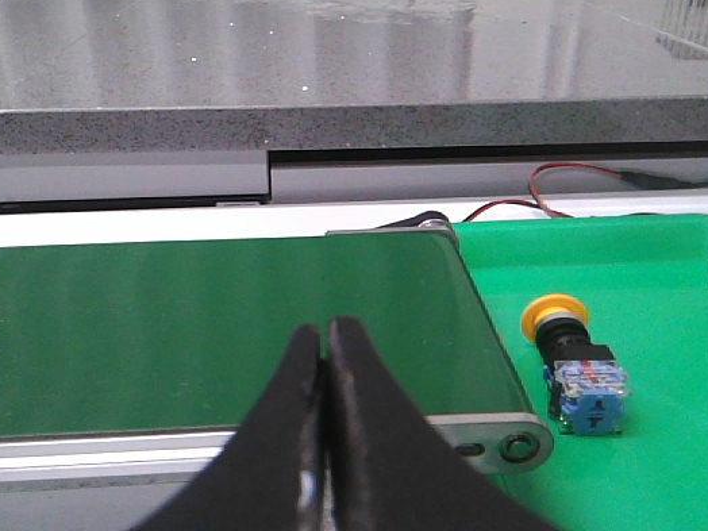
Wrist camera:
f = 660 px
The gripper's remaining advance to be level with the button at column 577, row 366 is 19cm.
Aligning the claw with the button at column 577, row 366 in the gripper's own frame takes 13cm to the right and 13cm down.
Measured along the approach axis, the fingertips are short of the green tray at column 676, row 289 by 31cm.
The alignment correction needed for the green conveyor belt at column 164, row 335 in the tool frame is 8cm to the left and 10cm down.
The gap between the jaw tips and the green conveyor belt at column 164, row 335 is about 21cm.
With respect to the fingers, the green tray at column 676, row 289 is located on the right.
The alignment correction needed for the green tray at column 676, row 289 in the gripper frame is 24cm to the right and 15cm down.
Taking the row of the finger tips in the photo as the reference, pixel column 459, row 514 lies below it.
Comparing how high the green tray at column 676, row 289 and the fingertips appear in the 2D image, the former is higher.
